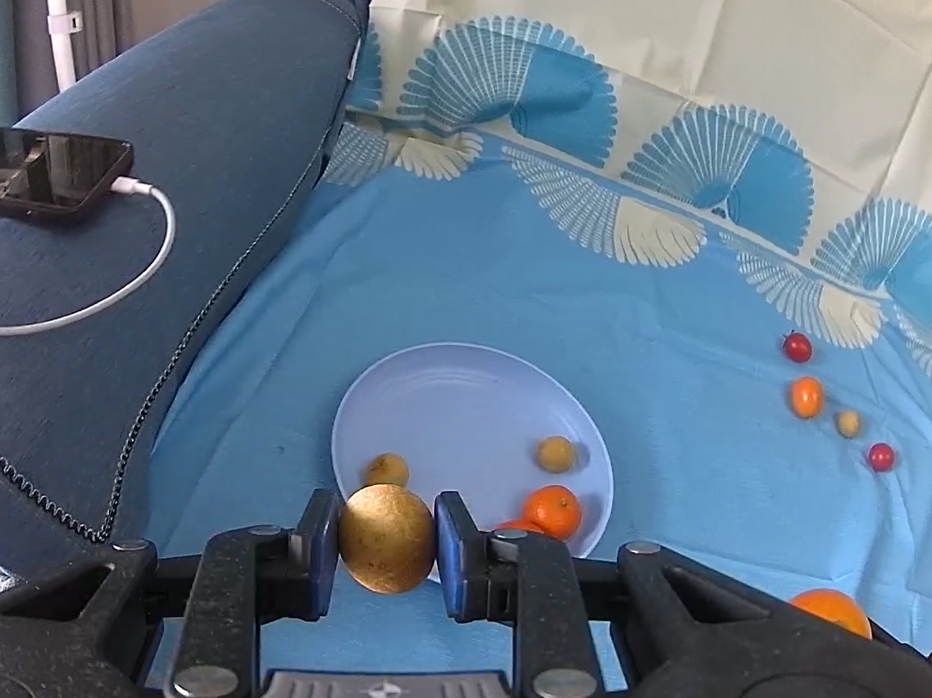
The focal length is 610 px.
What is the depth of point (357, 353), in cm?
47.3
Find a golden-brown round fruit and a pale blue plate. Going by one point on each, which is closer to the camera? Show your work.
Golden-brown round fruit: pixel (387, 537), depth ~ 12.5 cm
Pale blue plate: pixel (456, 401), depth ~ 44.6 cm
Comparison: 12.5 < 44.6
Closer to the camera: golden-brown round fruit
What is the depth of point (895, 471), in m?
0.464
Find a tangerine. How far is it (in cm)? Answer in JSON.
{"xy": [552, 511], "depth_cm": 36.8}
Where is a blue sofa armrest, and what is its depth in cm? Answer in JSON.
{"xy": [96, 269], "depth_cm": 29.5}
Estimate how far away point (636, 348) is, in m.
0.526
